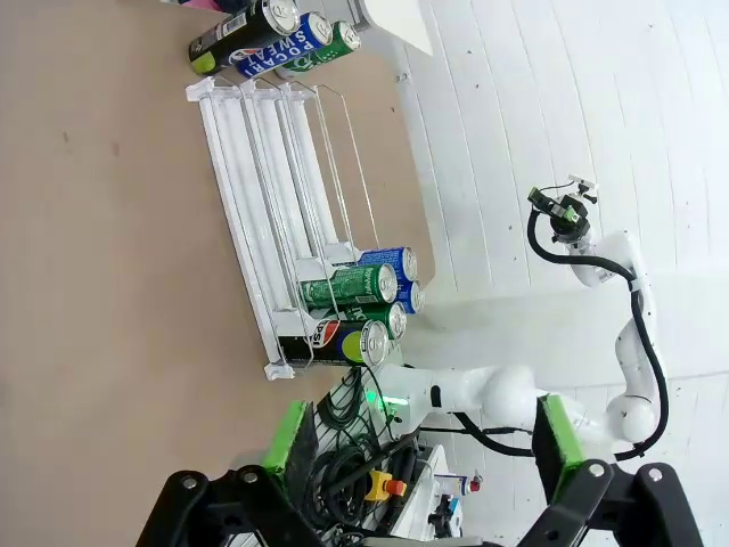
Relative to the camera, the spot at (x=509, y=250) sits at a depth of 6 ft.
Relative to the camera, the spot at (x=507, y=325) sits at a depth of 6 ft.
Relative to the camera, the spot at (x=385, y=405) sits at a depth of 3 ft.
Relative to the camera, the spot at (x=457, y=223) sits at a depth of 6 ft.
